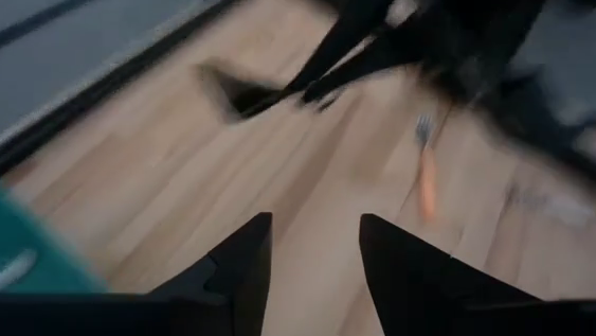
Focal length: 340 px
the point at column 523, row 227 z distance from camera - 20 in
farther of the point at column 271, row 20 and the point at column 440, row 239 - The point at column 271, row 20
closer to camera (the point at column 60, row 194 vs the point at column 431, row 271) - The point at column 431, row 271
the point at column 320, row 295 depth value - 15 in
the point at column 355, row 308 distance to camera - 15 in
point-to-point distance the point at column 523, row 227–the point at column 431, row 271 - 22 in
